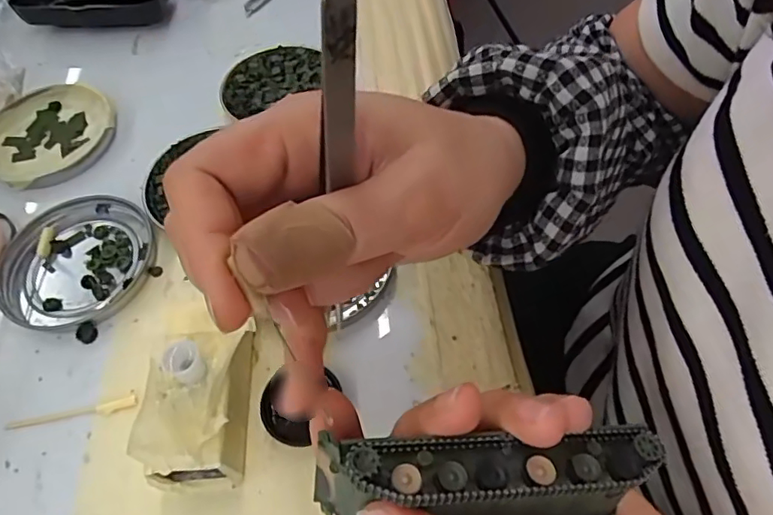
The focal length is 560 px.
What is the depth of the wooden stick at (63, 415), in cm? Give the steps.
Opposite edges: (6, 429), (137, 396)
Physical span ≈ 6.2 cm
Span in pixels = √((137 - 6)² + (429 - 396)²) = 135 px
Distance = focal length · physical span / span in pixels = 560 · 6.2 / 135 = 25.7 cm
